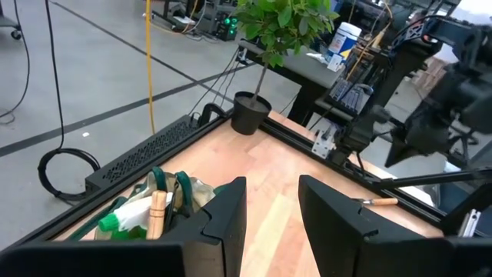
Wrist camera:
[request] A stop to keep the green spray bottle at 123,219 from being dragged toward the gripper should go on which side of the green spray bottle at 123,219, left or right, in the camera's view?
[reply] right
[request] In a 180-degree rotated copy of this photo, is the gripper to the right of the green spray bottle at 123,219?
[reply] no
